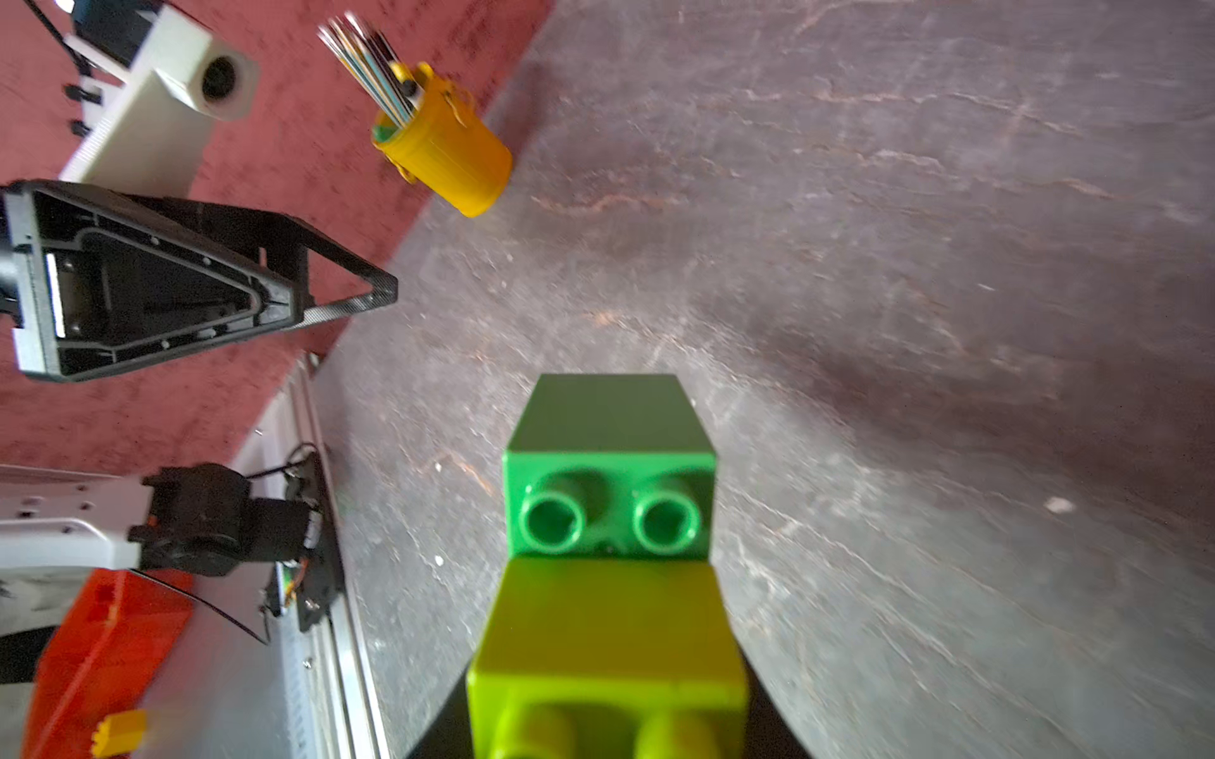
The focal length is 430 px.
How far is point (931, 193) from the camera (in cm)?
24.1
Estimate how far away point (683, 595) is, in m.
0.062
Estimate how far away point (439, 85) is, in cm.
41.9
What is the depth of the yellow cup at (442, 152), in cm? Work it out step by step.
Actual size ≈ 9.2 cm
Endpoints: (422, 181), (474, 107)
Size in the image = √((474 − 422)² + (181 − 107)²) = 90 px
Depth = focal length × actual size / size in the image = 430 × 9.2 / 90 = 44.0 cm
